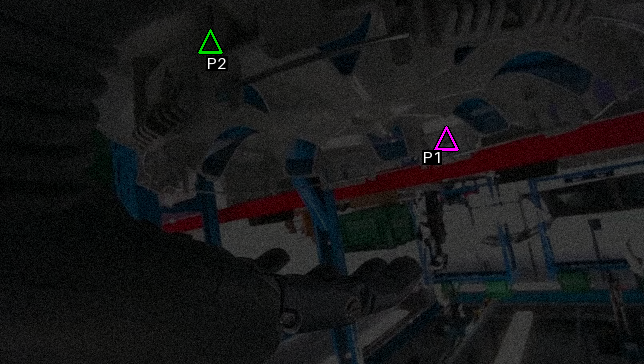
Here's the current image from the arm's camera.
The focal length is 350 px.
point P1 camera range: 0.402 m
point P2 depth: 0.132 m
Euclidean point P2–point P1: 0.329 m
